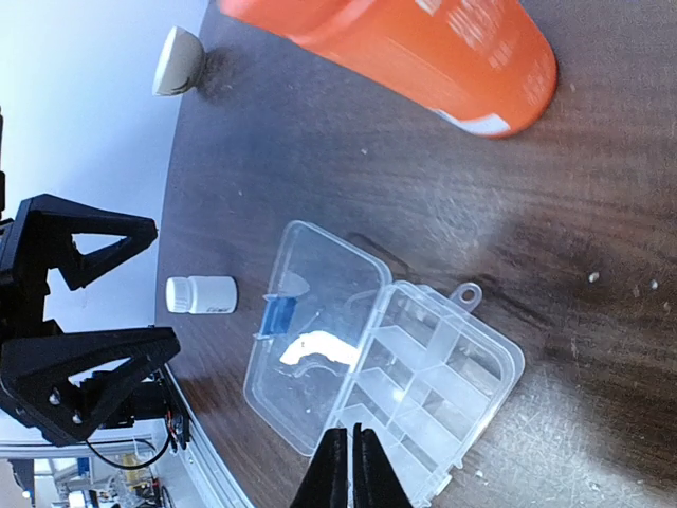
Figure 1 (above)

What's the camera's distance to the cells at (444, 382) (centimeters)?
Depth: 13.9 cm.
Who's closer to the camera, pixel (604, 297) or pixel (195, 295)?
Pretty sure it's pixel (604, 297).
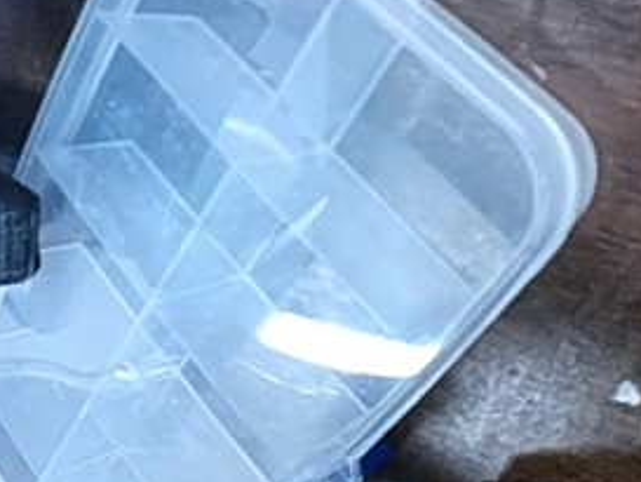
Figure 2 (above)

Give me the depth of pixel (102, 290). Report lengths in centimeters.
I'd estimate 12.5 cm.
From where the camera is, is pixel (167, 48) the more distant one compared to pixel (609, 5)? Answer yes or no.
yes
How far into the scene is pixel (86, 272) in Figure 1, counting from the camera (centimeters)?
Roughly 18.8 cm.
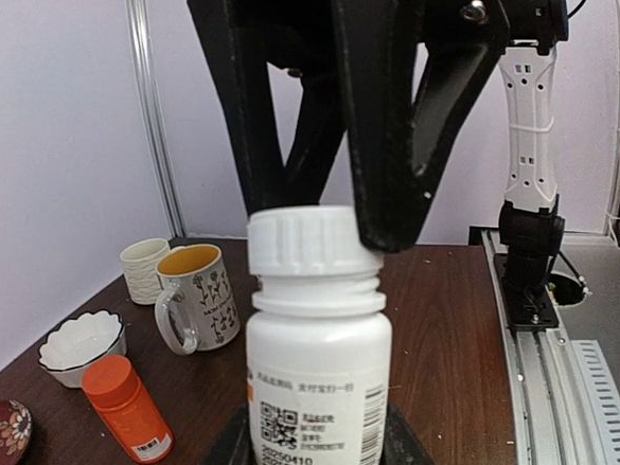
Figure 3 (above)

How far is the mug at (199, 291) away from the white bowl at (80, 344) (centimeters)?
24.4 cm or so.
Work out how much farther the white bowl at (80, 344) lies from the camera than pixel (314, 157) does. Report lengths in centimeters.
Just about 33.9 cm.
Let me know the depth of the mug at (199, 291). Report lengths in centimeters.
About 40.0 cm.
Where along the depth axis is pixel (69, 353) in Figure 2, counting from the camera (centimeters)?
It's 13.3 cm away.
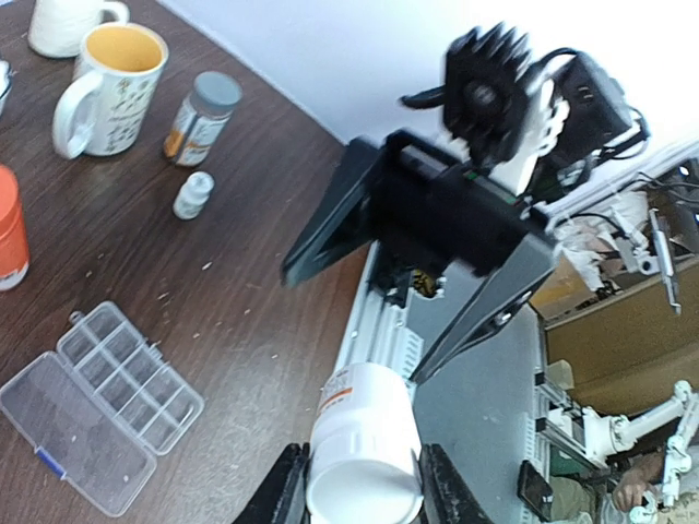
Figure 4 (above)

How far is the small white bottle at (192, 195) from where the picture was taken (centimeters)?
The camera is 33.7 cm from the small white bottle at (192, 195).
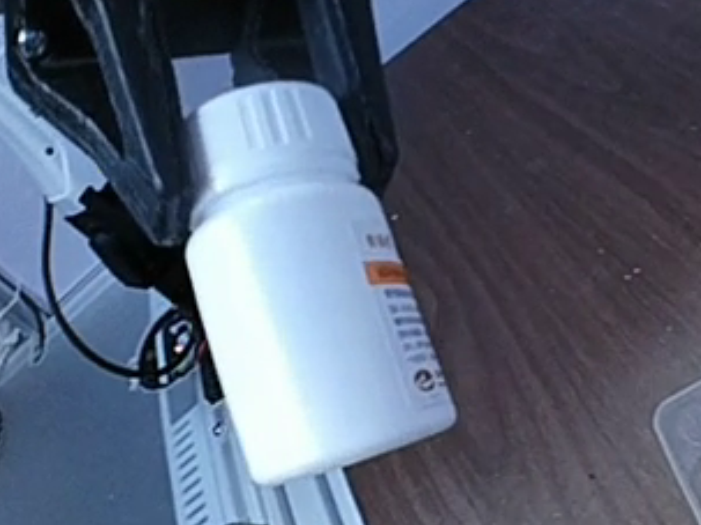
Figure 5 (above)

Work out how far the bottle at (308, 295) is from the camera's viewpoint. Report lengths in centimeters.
The depth is 10.7 cm.
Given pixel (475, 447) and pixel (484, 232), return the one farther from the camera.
I'd go with pixel (484, 232).
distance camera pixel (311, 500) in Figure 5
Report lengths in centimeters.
Close to 44.0 cm.
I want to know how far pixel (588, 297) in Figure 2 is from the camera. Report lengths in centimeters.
Looks like 9.1 cm.
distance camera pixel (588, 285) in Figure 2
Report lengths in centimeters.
The depth is 9.0 cm.
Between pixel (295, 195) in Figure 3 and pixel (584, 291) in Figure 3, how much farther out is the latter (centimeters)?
Just about 31.6 cm.
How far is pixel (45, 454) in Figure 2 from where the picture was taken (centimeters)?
It's roughly 13.8 cm from the lens.
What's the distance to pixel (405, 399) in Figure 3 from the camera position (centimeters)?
It's 32.8 cm away.
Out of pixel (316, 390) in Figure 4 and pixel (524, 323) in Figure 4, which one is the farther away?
That would be pixel (524, 323) in Figure 4.
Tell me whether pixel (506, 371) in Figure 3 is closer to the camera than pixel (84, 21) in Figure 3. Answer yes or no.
yes
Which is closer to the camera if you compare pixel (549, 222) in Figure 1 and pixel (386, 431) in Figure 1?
Pretty sure it's pixel (549, 222) in Figure 1.
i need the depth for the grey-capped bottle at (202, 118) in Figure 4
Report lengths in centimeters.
Roughly 32.8 cm.
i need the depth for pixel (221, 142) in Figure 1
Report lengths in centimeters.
That's 36.5 cm.
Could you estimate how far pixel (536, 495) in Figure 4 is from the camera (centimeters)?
Around 55.3 cm.
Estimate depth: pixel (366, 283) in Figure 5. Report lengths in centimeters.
Depth: 10.9 cm.
